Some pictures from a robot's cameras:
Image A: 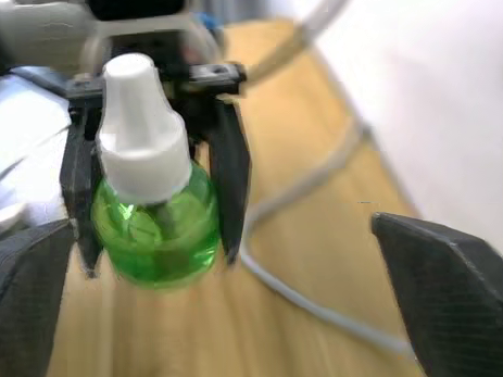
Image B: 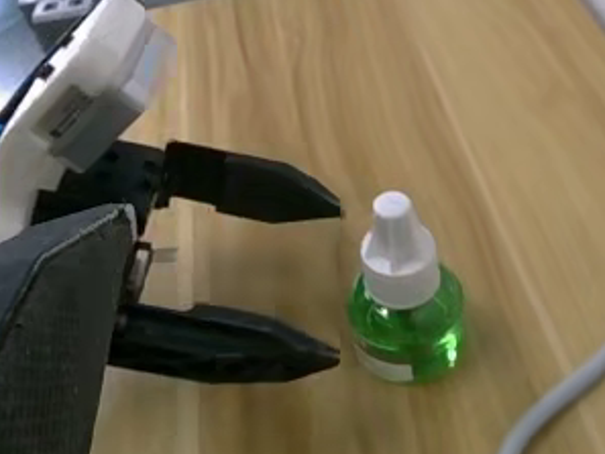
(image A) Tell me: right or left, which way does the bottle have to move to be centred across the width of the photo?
Right.
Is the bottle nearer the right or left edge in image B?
Right.
